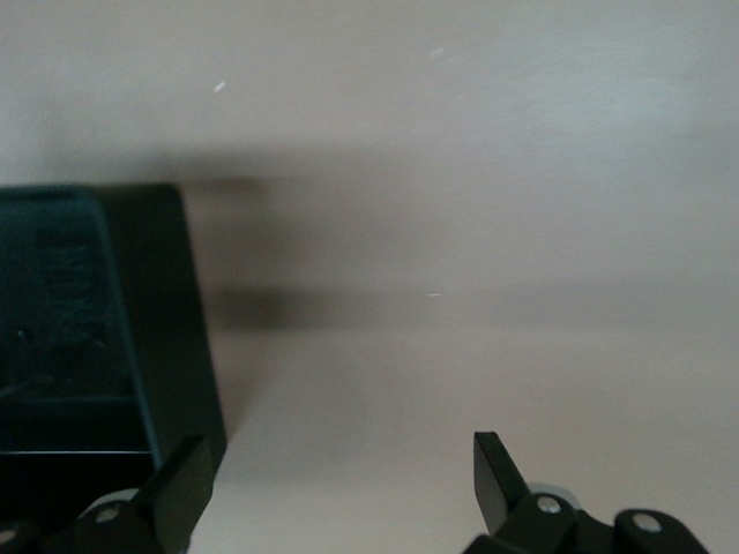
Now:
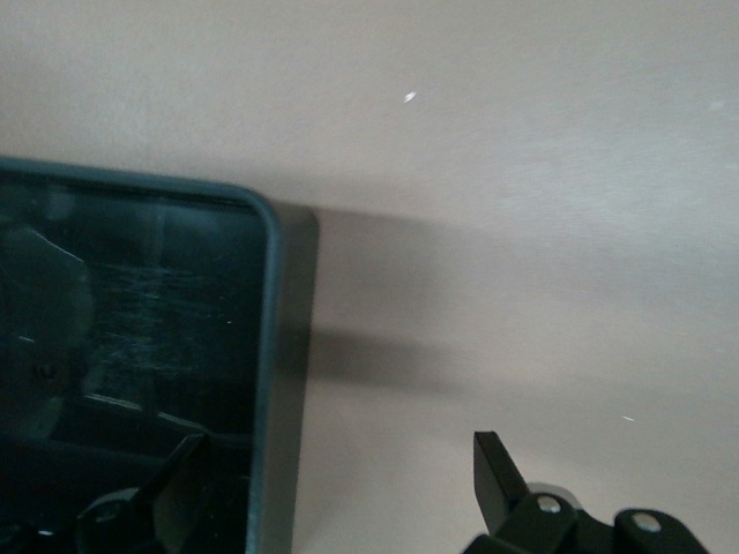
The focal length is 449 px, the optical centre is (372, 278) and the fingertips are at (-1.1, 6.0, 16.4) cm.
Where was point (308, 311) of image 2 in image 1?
[189, 274]
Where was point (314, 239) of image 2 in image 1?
[176, 210]
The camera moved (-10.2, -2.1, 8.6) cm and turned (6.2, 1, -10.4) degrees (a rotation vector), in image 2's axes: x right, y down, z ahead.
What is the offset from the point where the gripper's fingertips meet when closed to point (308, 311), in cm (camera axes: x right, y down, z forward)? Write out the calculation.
Match in image 1: (189, 274)
Lens distortion: small
Without the rotation = (189, 274) rotated by (-6.2, -1, 10.4) degrees = (179, 289)
Shift in x = 179 - 308 = -129 px
Pixels from centre = 179 - 372 = -193 px
Depth = (focal length * move right - pixels from centre * move ahead) / shift = (449 * (-10.2) - (-193) * 8.6) / (-129) = (-4579.8 - (-1659.8)) / (-129) = -2920 / (-129) = 22.6 cm
Right of the camera = (x - centre x) * depth / focal length = (308 - 372) * 22.6 / 449 = -3.2 cm
Down from the camera = (y - centre y) * depth / focal length = (311 - 278) * 22.6 / 449 = 1.7 cm
Offset = (right, down, depth) - fingertips = (-3.2, 1.7, 22.6) - (-1.1, 6.0, 16.4) = (-2.1, -4.3, 6.2) cm
Is that point where the fingertips would close? no
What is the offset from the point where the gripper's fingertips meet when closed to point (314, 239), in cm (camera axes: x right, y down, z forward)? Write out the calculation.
Match in image 1: (176, 210)
Lens distortion: small
Without the rotation = (176, 210) rotated by (-6.2, -1, 10.4) degrees = (181, 224)
Shift in x = 181 - 314 = -133 px
Pixels from centre = 181 - 372 = -191 px
Depth = (focal length * move right - pixels from centre * move ahead) / shift = (449 * (-10.2) - (-191) * 8.6) / (-133) = (-4579.8 - (-1642.6)) / (-133) = -2937.2 / (-133) = 22.1 cm
Right of the camera = (x - centre x) * depth / focal length = (314 - 372) * 22.1 / 449 = -2.9 cm
Down from the camera = (y - centre y) * depth / focal length = (239 - 278) * 22.1 / 449 = -1.9 cm
Offset = (right, down, depth) - fingertips = (-2.9, -1.9, 22.1) - (-1.1, 6.0, 16.4) = (-1.8, -7.9, 5.7) cm
Is that point where the fingertips would close? no
